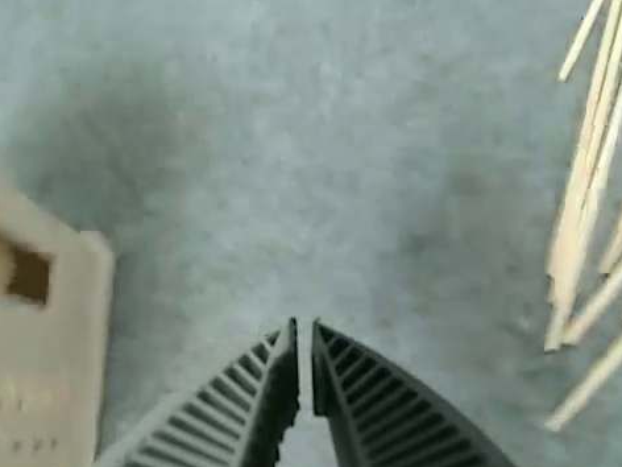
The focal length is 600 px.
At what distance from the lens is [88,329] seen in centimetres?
27.7

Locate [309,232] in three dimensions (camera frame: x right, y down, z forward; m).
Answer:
(-0.001, 0.000, 0.298)

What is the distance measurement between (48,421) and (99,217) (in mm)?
105

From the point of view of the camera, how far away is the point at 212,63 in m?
0.323

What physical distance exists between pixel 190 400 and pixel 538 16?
29.4cm

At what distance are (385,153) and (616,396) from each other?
0.157 meters

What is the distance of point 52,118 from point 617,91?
295 mm

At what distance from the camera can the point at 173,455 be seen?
0.294 ft

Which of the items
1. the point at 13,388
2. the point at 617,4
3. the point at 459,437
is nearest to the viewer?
the point at 459,437

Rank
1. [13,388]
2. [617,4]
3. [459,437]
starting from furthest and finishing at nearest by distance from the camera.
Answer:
[617,4] > [13,388] > [459,437]

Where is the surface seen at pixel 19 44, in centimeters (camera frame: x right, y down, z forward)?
(-15.9, -10.3, 33.5)

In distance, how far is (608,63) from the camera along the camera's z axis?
1.003ft

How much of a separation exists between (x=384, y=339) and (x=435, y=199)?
0.242 ft

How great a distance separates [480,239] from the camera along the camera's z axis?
0.291m

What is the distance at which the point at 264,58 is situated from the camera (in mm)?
321

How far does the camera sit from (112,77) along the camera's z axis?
12.86 inches

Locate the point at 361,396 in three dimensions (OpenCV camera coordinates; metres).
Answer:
(0.009, 0.028, 0.103)

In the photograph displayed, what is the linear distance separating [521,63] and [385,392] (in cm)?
25.7

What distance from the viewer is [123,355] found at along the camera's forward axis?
29.2cm

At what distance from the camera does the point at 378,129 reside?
0.307 m

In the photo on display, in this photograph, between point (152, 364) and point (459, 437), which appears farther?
point (152, 364)

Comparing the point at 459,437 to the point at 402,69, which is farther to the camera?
the point at 402,69

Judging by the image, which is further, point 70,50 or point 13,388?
point 70,50
